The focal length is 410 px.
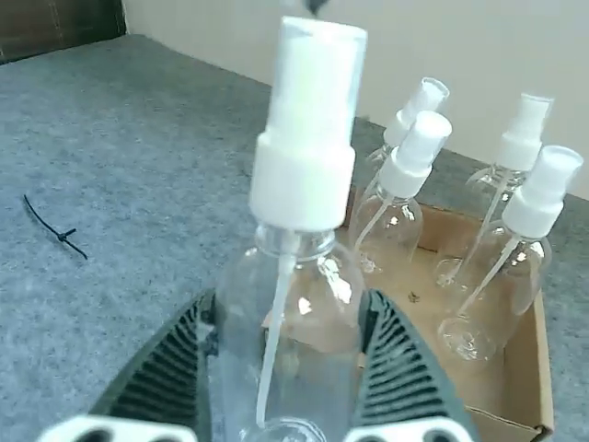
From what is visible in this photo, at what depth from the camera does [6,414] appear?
21.9 cm

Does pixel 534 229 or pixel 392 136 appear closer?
pixel 534 229

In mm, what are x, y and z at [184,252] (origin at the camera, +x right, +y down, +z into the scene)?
(-94, 24, 322)

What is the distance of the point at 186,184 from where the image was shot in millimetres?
389

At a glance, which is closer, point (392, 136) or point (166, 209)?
point (392, 136)

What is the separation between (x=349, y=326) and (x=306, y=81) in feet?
0.210

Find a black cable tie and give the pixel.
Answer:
[55,232]

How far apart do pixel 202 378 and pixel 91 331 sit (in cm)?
20.6

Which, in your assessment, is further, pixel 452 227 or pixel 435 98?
pixel 452 227

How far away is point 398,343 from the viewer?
100 millimetres

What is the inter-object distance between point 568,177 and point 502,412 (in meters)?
0.141

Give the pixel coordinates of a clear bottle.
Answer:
[294,304]

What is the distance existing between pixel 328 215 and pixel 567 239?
36.0 centimetres

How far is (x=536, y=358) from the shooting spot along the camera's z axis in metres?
0.228

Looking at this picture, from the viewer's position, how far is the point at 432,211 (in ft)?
1.065

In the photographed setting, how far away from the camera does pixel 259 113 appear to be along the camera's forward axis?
1.689 feet

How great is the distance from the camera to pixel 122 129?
0.459 metres

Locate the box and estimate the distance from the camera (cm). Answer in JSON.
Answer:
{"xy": [534, 387], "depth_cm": 21.7}

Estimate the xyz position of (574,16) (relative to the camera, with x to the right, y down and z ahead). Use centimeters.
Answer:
(23.5, -17.9, 35.9)

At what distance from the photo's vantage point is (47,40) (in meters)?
0.622
